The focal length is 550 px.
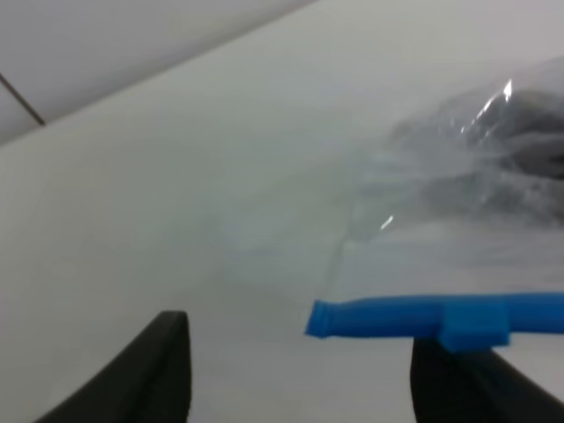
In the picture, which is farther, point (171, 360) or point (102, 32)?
point (102, 32)

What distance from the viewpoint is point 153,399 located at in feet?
0.318

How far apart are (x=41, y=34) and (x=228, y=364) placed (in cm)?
20.6

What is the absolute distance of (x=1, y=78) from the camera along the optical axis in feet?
1.012

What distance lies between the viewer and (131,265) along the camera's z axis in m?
0.226

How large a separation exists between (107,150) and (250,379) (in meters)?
0.132

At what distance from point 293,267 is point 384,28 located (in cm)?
13.0

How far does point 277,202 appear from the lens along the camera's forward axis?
0.226m

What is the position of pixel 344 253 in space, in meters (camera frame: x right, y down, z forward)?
(0.024, 0.016, 0.212)

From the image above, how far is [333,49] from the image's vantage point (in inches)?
10.37

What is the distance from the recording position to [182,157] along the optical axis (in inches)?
9.77

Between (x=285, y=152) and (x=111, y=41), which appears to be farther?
(x=111, y=41)

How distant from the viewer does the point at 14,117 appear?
32.3cm

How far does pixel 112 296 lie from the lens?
8.69 inches

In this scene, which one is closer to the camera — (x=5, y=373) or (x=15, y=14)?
(x=5, y=373)

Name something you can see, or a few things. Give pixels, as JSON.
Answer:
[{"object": "blue slider", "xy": [474, 324]}]

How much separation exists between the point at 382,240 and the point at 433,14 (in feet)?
0.396

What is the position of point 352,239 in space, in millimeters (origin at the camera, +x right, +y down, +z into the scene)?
(28, 11, 214)
